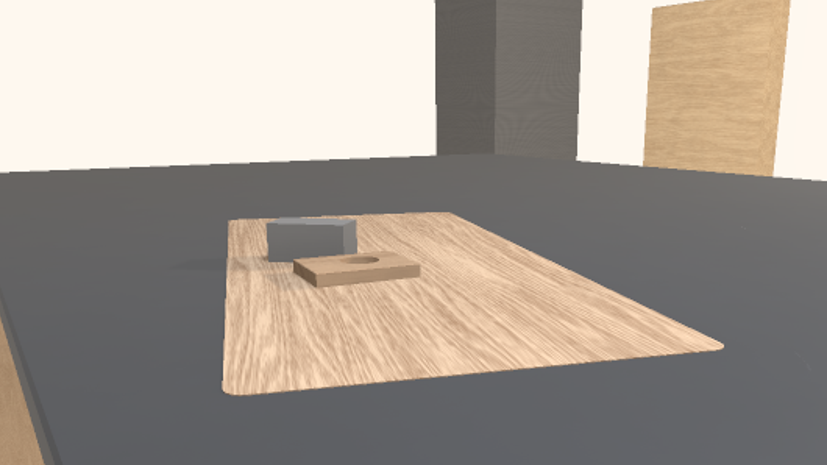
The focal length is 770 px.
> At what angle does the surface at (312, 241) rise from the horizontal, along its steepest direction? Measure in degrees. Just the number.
90
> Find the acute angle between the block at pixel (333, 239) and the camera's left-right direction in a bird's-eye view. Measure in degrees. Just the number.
14
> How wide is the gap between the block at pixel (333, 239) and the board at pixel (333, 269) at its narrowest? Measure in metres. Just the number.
0.011
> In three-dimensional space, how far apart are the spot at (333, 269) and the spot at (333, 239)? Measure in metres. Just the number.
0.067
